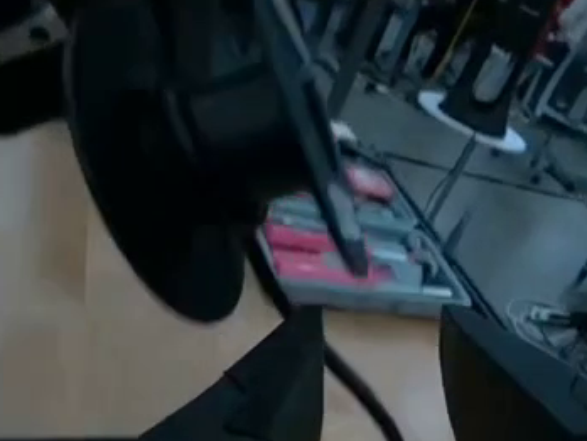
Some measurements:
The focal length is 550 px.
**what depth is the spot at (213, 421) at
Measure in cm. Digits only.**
6.2

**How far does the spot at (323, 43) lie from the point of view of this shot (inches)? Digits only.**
118.8

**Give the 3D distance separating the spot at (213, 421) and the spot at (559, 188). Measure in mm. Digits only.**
4175

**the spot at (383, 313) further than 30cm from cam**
yes

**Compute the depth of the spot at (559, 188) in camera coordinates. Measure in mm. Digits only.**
3772

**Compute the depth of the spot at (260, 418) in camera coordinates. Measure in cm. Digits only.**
6.2

